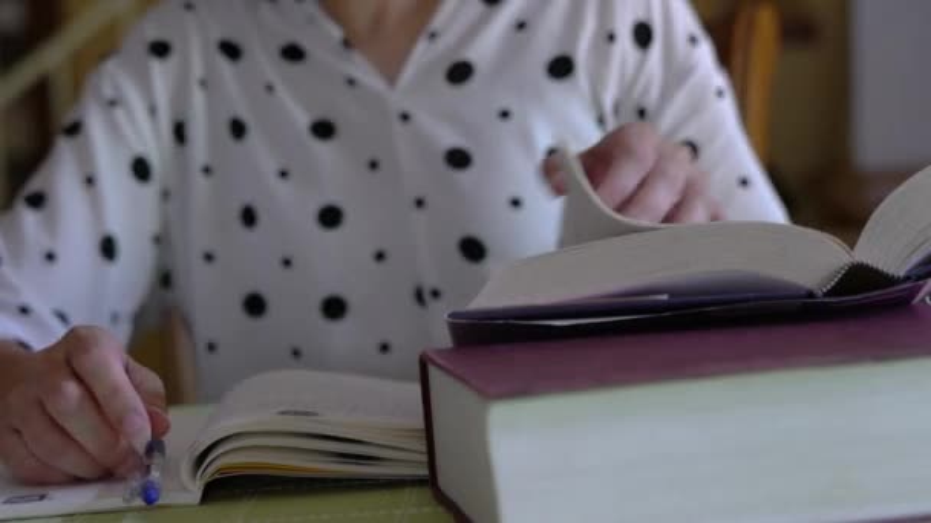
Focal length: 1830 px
**From this vantage point, how far off is the blue pen? Report lengths in centimetres.**
113.1cm

